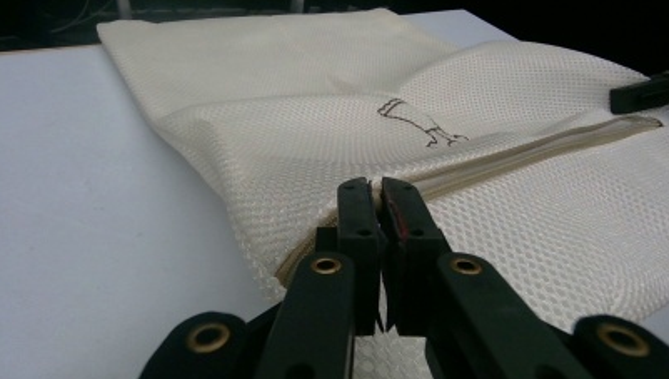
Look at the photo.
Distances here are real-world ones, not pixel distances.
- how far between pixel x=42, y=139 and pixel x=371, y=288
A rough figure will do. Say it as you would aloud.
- twenty-seven centimetres
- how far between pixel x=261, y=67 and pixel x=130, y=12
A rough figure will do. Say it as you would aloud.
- one hundred forty-three centimetres
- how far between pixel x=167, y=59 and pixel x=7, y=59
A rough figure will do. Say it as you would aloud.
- twelve centimetres
